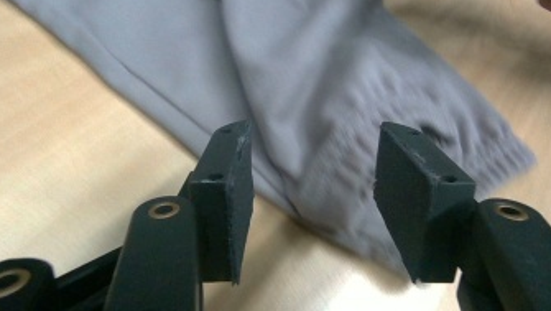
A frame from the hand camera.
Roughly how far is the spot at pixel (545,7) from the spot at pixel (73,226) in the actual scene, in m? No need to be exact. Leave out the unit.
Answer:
0.27
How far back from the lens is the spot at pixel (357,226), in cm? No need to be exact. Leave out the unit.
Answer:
15
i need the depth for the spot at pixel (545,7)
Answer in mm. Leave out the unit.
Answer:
204
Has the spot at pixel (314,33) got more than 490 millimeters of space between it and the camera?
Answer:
No
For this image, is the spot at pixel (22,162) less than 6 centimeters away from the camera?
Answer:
No
